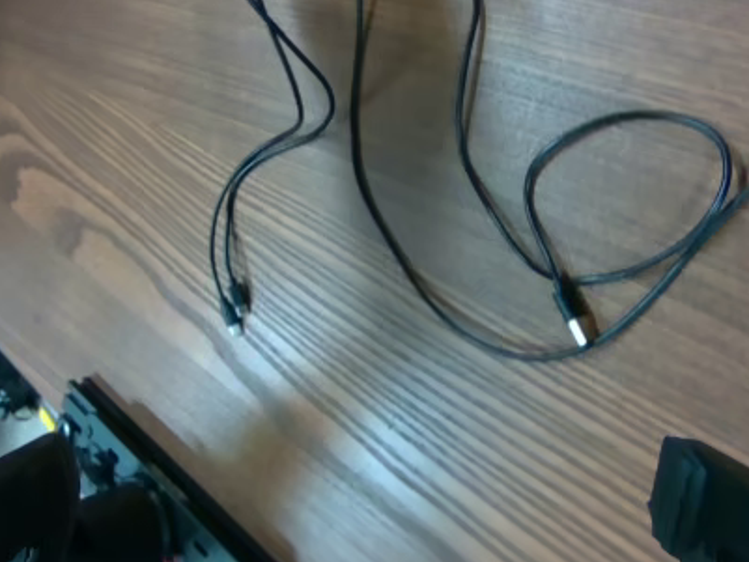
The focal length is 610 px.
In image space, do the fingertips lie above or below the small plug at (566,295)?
below
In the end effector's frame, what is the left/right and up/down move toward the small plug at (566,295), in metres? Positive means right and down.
[0.09, 0.07]
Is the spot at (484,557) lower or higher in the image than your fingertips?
lower
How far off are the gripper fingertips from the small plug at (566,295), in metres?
0.22
